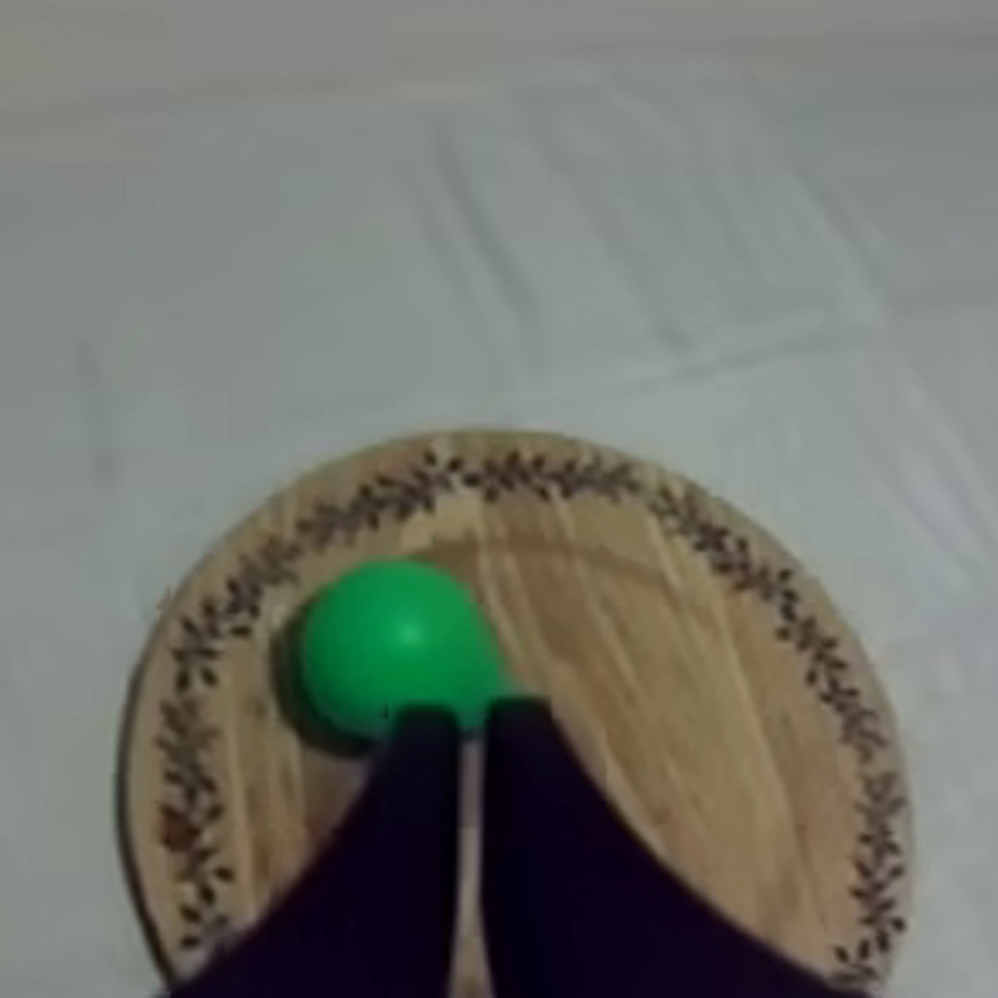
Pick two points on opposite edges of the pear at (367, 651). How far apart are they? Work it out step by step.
Actual span: about 7.1 cm
Opposite edges: (298, 659), (491, 639)
Span in pixels = sqrt((491 - 298)^2 + (659 - 639)^2) = 194 px
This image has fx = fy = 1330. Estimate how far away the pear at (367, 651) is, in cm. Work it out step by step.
Distance from the camera = focal length * actual span / span in pixels = 1330 * 7.1 / 194 = 48.7 cm
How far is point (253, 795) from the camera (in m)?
0.471
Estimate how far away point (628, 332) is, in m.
0.647
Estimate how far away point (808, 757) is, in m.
0.518
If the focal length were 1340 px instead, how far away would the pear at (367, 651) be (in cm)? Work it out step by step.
Distance from the camera = focal length * actual span / span in pixels = 1340 * 7.1 / 194 = 49.0 cm
